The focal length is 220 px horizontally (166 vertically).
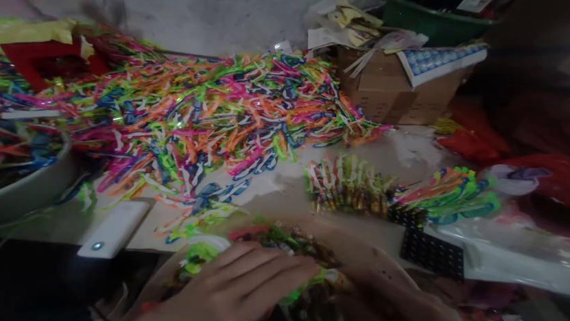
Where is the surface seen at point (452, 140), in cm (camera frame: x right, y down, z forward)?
(59.9, -10.0, 79.8)

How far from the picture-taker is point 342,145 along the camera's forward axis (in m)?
0.79

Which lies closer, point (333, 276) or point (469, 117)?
point (333, 276)

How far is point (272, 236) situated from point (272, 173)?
0.954 ft

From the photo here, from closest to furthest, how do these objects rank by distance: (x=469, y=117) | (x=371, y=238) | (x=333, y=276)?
(x=333, y=276) < (x=371, y=238) < (x=469, y=117)

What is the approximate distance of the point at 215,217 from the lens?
518 millimetres

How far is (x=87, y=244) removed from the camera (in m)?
0.44

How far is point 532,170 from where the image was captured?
18.23 inches

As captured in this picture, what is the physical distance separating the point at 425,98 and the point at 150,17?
1.38 meters

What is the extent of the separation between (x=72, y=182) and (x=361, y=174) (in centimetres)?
78.0

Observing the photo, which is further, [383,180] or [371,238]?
[383,180]

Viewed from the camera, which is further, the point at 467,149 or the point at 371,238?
the point at 467,149

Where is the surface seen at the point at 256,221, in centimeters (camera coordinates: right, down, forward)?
(-4.9, 13.6, 37.7)

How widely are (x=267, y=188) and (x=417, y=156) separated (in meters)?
0.56

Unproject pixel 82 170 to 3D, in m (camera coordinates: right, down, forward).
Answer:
(-0.578, 0.036, 0.595)

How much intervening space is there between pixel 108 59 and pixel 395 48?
1.22 metres

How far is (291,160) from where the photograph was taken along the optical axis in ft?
2.32

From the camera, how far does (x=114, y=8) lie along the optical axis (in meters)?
0.96

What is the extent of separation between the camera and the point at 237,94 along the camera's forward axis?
0.72m

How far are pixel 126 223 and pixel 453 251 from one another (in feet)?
2.36

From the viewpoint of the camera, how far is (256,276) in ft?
0.57

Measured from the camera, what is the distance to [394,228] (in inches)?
21.30

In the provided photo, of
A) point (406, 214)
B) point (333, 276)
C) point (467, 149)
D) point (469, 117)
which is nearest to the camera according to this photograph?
point (333, 276)
